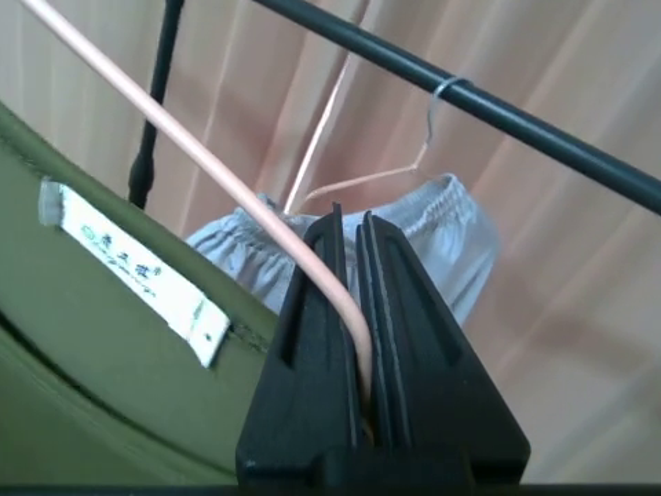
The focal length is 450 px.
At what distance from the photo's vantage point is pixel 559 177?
1.819 feet

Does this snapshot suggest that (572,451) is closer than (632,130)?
No

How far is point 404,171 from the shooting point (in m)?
0.627

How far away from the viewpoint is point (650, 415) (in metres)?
0.626

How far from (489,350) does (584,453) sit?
218mm

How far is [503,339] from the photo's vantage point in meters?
0.683

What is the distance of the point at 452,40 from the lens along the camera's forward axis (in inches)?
20.94

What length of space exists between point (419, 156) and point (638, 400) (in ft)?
1.481

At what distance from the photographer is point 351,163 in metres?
0.676

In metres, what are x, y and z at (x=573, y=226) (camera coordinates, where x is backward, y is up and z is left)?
(-0.569, 0.027, -0.306)

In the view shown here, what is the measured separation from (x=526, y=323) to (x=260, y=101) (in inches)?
20.22

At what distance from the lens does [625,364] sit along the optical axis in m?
0.606

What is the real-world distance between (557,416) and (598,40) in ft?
1.740

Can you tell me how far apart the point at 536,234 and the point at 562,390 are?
253 mm

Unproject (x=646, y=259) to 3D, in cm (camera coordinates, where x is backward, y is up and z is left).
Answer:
(-54.4, -1.4, -38.1)

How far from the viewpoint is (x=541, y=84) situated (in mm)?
518

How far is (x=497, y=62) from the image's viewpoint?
51.9 cm

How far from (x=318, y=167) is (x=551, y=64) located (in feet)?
1.121

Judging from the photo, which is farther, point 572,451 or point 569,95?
point 572,451

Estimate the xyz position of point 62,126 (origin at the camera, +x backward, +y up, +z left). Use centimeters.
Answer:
(-91.6, 25.5, 55.9)
